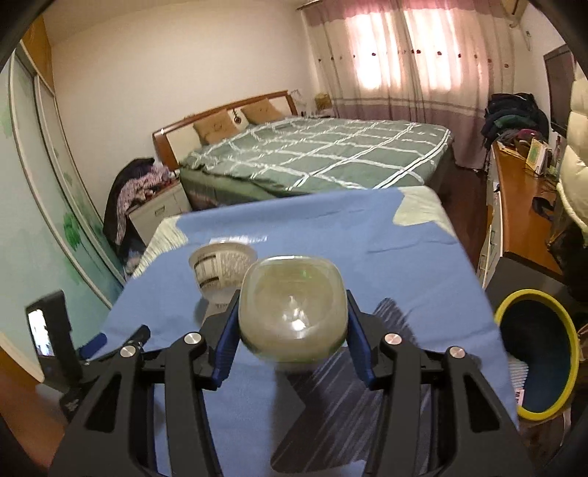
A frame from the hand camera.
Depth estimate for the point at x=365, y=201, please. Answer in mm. It's roughly 394 mm from the lens.
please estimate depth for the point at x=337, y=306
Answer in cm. 9.6 cm, roughly.
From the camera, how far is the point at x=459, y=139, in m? I'd estimate 1.922 m.
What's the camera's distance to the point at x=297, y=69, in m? 2.668 m, roughly.
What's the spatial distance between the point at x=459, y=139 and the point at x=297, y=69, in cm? Just about 245.4 cm.
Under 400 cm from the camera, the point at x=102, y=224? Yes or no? Yes
